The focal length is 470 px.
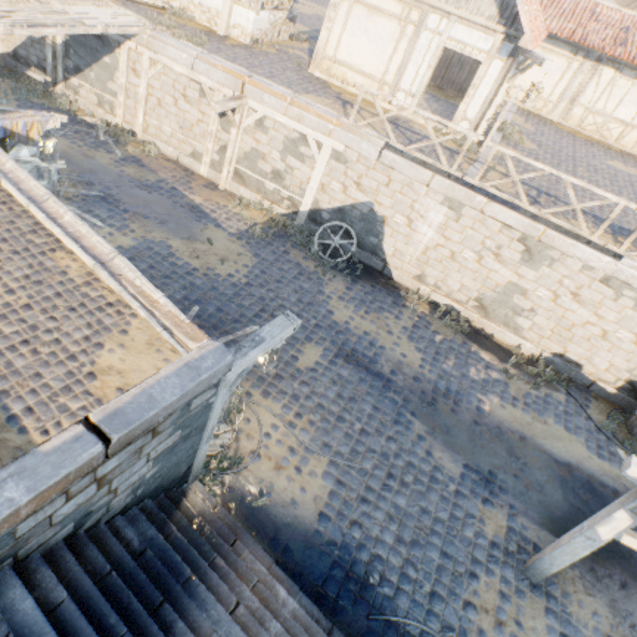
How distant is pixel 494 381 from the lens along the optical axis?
1209 centimetres

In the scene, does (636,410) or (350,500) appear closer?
(350,500)

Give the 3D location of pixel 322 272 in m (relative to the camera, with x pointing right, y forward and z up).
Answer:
(0.05, 12.81, 1.31)

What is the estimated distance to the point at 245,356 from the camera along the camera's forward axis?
587 cm

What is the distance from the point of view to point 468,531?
885 cm

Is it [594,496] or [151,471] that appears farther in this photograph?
[594,496]

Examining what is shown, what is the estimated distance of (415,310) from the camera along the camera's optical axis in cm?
1312

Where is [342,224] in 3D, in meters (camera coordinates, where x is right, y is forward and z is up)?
(0.65, 13.51, 2.75)

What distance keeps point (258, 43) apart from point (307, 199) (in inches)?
271

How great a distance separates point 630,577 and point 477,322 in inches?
242

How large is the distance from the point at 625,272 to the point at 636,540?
623cm

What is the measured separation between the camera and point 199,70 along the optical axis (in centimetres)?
1271

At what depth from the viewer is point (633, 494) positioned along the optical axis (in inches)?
281

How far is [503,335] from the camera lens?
13.3m

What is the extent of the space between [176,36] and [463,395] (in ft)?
43.5

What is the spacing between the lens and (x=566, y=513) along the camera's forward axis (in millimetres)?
9926

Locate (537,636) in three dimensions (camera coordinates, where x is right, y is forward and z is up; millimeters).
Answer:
(3270, 8004, -4776)

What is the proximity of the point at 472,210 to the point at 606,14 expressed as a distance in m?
15.7

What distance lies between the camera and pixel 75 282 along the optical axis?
212 inches

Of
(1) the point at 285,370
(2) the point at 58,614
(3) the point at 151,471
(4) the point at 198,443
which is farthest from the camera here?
(1) the point at 285,370

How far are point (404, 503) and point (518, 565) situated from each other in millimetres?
2072

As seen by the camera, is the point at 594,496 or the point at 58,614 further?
the point at 594,496

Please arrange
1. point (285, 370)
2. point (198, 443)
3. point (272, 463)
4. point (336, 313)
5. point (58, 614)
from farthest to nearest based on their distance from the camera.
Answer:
point (336, 313) > point (285, 370) > point (272, 463) > point (198, 443) > point (58, 614)
